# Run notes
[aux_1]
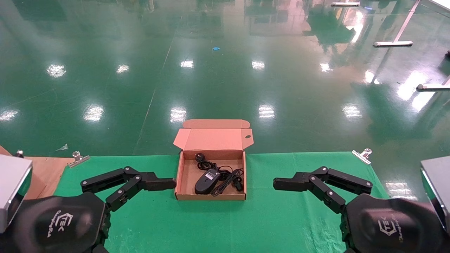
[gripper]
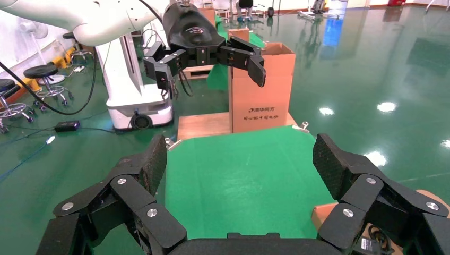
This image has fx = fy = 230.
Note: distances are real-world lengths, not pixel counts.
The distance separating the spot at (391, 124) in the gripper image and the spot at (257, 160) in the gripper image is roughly 1.73 meters.
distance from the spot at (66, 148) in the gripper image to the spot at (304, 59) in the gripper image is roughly 3.09 meters
